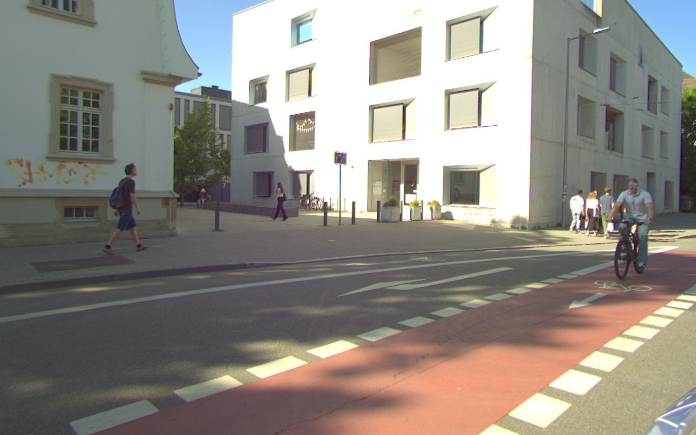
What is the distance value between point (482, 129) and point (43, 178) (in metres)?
17.7

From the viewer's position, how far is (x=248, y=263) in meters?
9.36

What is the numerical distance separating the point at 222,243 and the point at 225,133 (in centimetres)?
5335

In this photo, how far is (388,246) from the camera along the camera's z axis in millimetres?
12841

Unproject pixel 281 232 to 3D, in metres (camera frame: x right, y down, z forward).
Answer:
(-2.11, 0.44, 14.33)

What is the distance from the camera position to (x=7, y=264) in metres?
7.71

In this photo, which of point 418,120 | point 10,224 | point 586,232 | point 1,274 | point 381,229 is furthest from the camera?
point 418,120

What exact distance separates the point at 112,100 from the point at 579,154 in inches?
851

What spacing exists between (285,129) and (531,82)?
16664mm

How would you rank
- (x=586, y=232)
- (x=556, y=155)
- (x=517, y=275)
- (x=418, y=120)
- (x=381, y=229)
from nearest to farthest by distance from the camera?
(x=517, y=275) → (x=381, y=229) → (x=586, y=232) → (x=556, y=155) → (x=418, y=120)

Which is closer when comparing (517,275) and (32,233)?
(517,275)

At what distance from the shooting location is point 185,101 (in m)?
57.2

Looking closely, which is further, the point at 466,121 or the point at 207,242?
the point at 466,121

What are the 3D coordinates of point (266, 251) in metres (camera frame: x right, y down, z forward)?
(-1.95, 0.77, 10.81)

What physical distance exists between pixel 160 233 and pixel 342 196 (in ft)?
54.3

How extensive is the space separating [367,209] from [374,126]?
460 centimetres

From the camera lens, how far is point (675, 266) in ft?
34.6

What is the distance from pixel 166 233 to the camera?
1214cm

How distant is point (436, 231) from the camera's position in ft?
56.2

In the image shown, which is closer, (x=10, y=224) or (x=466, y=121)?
(x=10, y=224)

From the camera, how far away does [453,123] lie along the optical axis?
2273 cm

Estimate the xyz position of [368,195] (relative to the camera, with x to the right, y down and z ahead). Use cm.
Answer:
(110, -124, 2641)

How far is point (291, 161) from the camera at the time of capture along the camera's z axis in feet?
102
